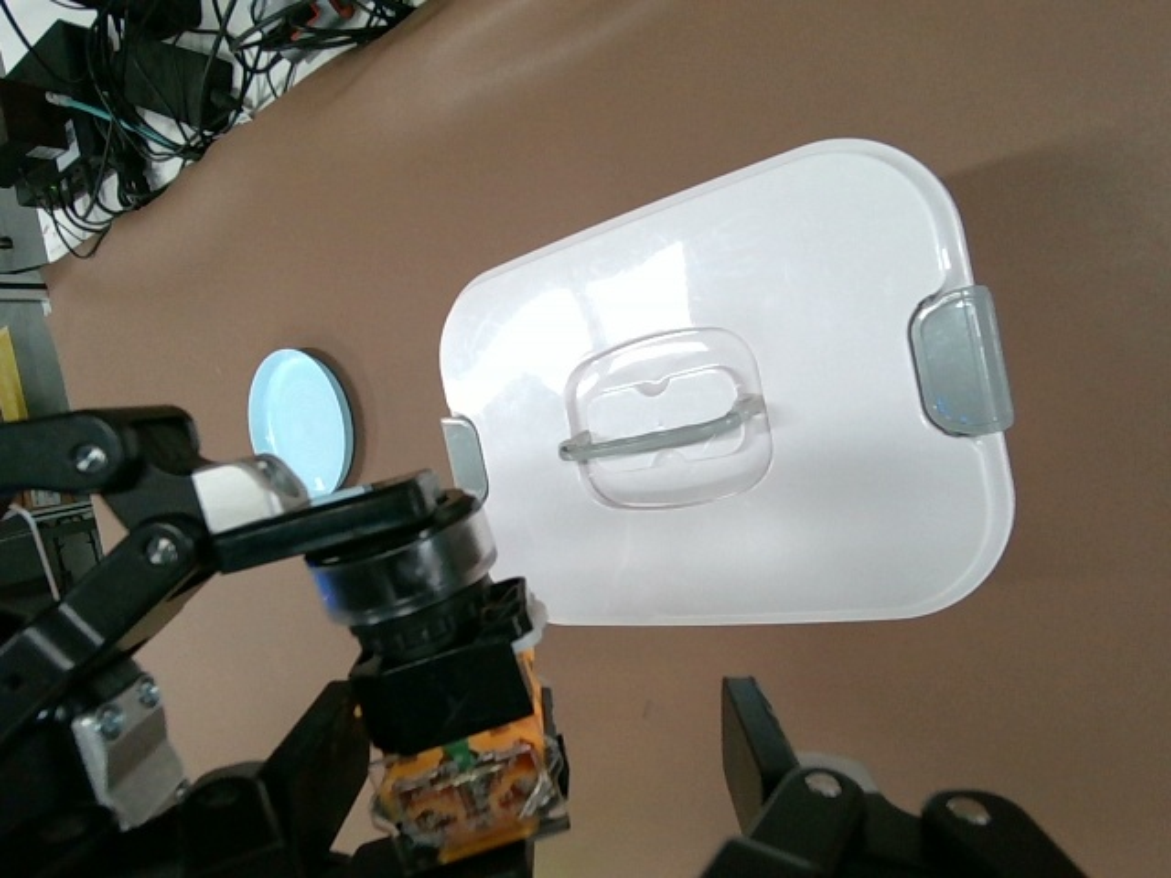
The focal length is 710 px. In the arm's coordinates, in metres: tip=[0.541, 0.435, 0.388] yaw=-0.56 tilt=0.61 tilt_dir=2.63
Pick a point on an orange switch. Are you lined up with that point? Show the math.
Orange switch: pixel (447, 706)
Where the gripper would land if lowered vertically: (543, 699)
Offset right in the image ≈ 0.009 m (measured parallel to the ground, though from here the point appears left of the landing spot)
Offset up in the image ≈ 0.019 m
Image right, in the arm's axes = (cos(yaw), sin(yaw)) = (cos(-0.56), sin(-0.56)) = (0.847, -0.531)
Image up, in the arm's axes = (-sin(yaw), cos(yaw)) = (0.531, 0.847)
Move = offset right * image right + offset up * image up = 0.009 * (0.847, -0.531) + 0.019 * (0.531, 0.847) = (0.018, 0.011) m
Goal = tip + move = (0.541, 0.435) + (0.018, 0.011) = (0.559, 0.446) m
Length of the move = sqrt(0.018^2 + 0.011^2) = 0.021 m
Lined up (within 0.02 m)? 0.021 >= 0.02, so no
